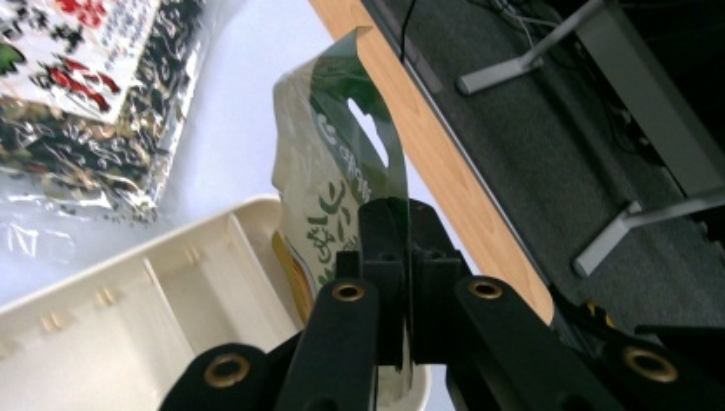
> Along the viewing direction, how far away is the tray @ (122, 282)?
21 cm.
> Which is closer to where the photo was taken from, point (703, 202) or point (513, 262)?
Point (513, 262).
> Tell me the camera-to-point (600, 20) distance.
130 cm.
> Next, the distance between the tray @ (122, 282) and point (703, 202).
164 cm.
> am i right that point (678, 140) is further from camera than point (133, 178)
Yes.
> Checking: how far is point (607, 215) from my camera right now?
152 cm.
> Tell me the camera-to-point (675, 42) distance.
134 cm.
